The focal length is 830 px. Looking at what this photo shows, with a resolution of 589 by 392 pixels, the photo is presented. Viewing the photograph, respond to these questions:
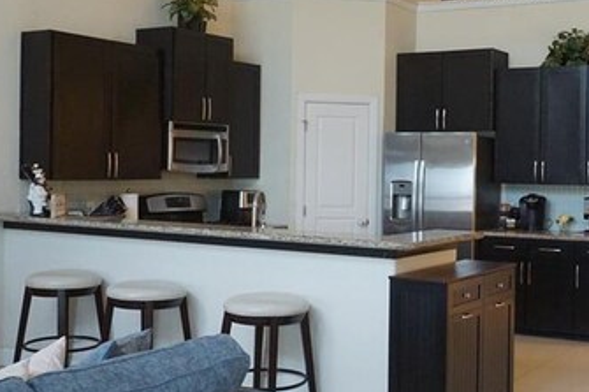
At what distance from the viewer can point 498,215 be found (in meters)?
7.62

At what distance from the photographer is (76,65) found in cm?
589

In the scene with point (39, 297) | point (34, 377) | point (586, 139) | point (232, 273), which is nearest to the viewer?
point (34, 377)

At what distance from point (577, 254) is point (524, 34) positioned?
7.23ft

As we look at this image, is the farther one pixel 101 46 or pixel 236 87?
pixel 236 87

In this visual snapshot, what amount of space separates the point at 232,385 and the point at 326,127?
5.04 m

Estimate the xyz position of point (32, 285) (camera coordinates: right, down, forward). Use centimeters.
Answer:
(-155, 53, 515)

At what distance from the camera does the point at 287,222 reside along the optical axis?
291 inches

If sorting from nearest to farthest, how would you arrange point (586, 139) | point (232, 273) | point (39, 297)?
point (232, 273), point (39, 297), point (586, 139)

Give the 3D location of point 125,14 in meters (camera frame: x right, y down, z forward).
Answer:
(-1.32, -1.43, 6.66)

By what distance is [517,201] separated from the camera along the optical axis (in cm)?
778

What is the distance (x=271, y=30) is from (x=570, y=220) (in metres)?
3.20

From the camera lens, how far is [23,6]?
19.4 ft

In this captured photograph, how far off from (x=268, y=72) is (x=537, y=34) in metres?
2.54

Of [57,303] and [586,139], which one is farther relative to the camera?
[586,139]

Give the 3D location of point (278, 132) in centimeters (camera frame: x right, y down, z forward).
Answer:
(-14, -56, 738)

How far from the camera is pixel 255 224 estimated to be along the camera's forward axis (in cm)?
567

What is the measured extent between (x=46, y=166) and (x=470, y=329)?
3146 millimetres

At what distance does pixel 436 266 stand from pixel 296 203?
2.96 m

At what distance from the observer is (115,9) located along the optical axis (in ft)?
21.5

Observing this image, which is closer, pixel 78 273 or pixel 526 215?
pixel 78 273

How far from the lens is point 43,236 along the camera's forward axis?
5728mm

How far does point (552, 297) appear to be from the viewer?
22.7 ft
